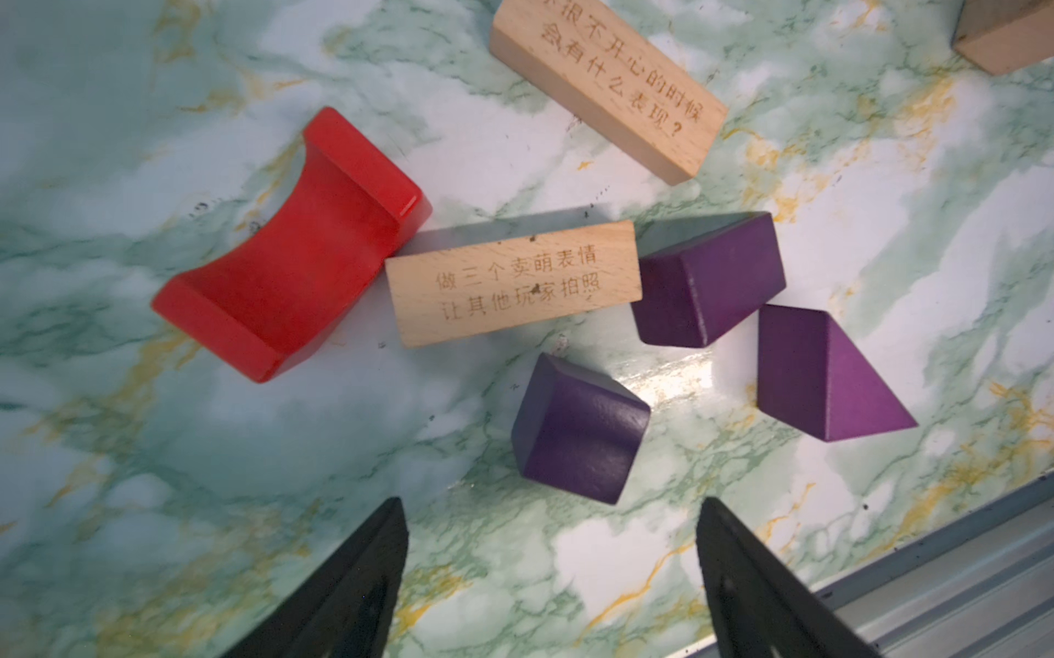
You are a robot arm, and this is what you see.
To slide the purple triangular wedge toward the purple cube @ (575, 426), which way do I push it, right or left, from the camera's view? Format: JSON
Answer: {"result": "left"}
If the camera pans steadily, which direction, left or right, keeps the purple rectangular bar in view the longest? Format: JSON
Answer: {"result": "right"}
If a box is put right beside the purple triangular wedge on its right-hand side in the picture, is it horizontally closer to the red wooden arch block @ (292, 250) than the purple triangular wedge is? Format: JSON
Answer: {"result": "no"}
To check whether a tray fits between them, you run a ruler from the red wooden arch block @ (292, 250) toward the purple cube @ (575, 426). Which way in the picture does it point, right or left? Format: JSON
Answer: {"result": "right"}
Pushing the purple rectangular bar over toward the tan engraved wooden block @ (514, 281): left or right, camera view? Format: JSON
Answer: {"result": "left"}
